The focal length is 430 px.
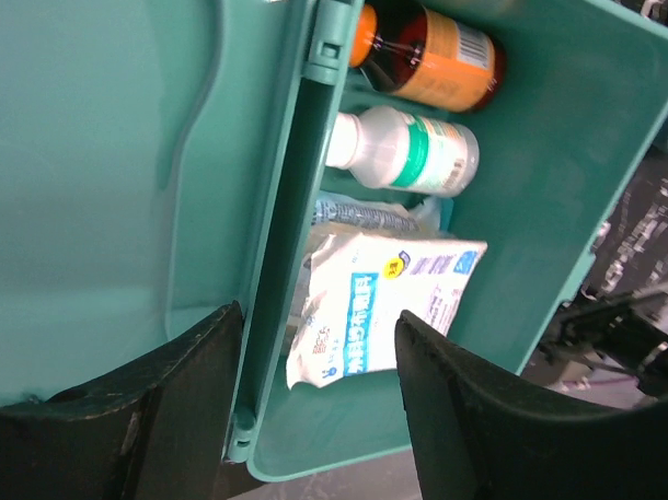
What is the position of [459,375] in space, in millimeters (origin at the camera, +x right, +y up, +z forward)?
(24, -24, 83)

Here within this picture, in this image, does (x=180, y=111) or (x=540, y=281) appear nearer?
(x=180, y=111)

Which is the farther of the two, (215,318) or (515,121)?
(515,121)

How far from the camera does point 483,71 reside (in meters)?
0.224

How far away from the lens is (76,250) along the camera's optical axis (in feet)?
0.663

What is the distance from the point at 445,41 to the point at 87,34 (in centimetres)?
15.8

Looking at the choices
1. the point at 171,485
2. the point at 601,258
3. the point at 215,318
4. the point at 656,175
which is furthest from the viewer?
the point at 601,258

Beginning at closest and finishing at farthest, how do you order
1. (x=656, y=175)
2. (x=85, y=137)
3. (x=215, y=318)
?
1. (x=215, y=318)
2. (x=85, y=137)
3. (x=656, y=175)

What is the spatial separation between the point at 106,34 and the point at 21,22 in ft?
0.099

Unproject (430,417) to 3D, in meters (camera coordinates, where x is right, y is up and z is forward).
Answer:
(0.021, -0.037, 0.094)

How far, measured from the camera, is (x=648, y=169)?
0.424 metres

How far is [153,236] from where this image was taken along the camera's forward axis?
21.2 centimetres

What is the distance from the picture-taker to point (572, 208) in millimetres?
221

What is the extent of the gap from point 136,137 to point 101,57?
3.4 centimetres

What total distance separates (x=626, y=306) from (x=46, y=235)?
601 mm

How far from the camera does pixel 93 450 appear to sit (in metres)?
0.052

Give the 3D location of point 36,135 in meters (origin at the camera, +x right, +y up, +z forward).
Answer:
(-0.127, 0.049, 0.178)

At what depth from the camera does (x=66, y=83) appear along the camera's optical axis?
0.174 m

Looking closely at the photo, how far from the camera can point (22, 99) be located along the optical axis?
171 mm

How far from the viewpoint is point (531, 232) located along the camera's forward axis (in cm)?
24.2

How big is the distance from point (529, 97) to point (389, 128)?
0.083 metres

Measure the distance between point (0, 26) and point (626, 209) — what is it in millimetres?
515
